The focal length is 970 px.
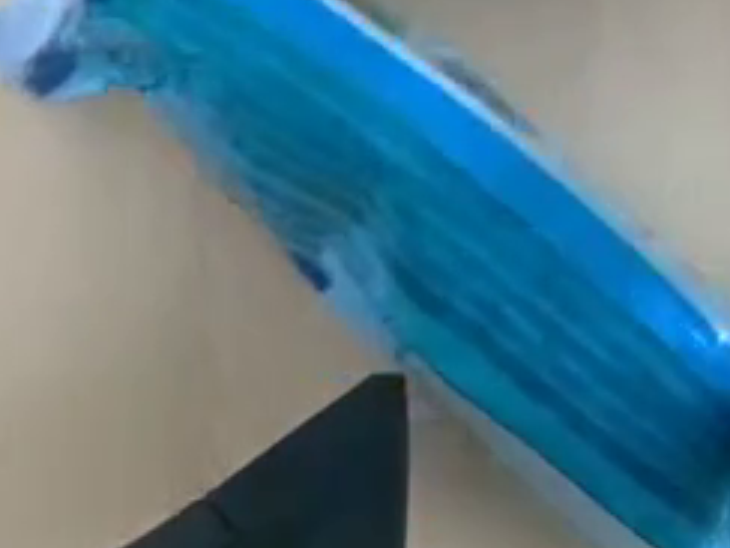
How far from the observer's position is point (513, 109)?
0.119 metres

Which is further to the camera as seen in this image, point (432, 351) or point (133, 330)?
point (133, 330)

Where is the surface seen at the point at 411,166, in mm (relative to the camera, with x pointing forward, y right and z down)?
(89, 5, -10)

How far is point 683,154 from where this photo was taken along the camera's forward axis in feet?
0.391

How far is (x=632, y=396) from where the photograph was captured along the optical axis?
0.093 metres

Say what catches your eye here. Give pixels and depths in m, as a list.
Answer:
- bright blue bar wrapper (405, 199): 0.090 m

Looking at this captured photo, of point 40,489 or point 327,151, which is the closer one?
point 327,151

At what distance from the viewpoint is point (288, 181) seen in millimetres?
94

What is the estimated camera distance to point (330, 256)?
0.097m

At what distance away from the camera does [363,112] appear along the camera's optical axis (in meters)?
0.088

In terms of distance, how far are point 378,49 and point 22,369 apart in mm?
62

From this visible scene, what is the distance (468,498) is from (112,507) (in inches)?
1.69

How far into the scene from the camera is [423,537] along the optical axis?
0.392ft

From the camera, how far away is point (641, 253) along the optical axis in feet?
0.298

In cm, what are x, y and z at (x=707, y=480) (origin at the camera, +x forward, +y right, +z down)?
(9.6, 3.6, 2.1)

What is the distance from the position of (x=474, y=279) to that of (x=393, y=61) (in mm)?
22
